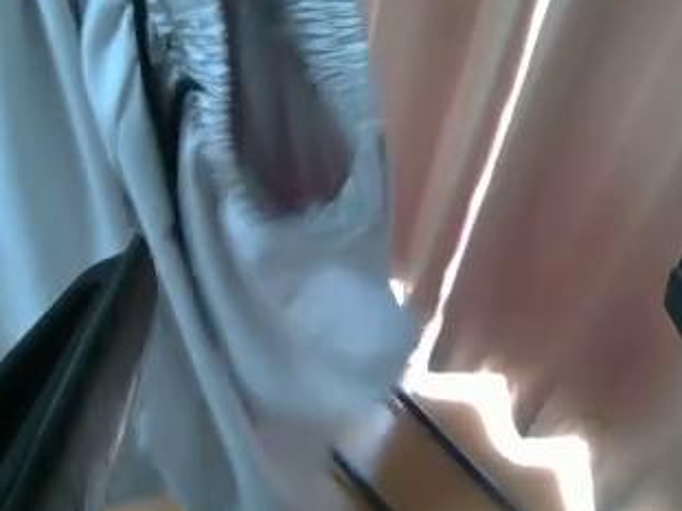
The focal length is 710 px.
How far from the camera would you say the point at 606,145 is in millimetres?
783

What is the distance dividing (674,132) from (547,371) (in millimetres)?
475

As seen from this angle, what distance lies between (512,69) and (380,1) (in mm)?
192

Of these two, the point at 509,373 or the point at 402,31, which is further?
the point at 509,373

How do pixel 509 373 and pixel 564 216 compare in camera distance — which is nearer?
pixel 564 216

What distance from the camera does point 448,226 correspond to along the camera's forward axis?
1054 mm

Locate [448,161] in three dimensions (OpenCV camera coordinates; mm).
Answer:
(146, -126, 967)

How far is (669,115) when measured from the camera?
2.343 ft

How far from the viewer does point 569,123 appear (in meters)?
0.78

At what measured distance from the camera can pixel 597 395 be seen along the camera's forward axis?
1.03 meters

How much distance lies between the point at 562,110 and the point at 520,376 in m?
0.51

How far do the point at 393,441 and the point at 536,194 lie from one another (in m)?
0.48

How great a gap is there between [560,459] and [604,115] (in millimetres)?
613

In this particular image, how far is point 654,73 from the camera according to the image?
2.301 ft

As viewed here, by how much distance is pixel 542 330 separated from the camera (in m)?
1.04

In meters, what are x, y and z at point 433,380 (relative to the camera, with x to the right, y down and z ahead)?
(0.159, 0.216, 1.209)

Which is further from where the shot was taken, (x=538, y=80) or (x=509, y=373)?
(x=509, y=373)

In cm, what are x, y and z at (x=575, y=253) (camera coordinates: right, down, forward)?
(30.2, -0.2, 90.5)

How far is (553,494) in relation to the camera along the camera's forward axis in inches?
43.14

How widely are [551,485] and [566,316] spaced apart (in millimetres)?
306

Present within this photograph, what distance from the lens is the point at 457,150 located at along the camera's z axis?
3.111 ft
